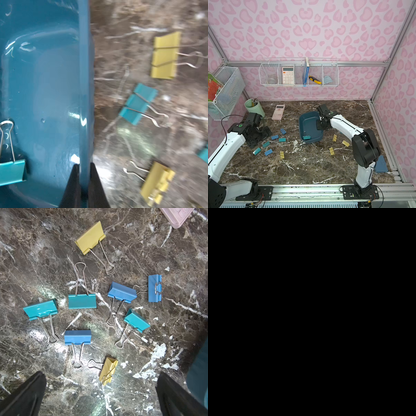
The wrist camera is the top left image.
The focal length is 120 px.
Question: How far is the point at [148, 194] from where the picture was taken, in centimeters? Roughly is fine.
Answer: 18

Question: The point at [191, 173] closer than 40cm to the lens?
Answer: yes

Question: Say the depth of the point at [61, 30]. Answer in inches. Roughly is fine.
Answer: 5

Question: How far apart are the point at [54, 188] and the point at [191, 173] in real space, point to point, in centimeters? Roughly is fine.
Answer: 19

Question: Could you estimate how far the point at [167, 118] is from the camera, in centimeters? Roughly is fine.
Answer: 19

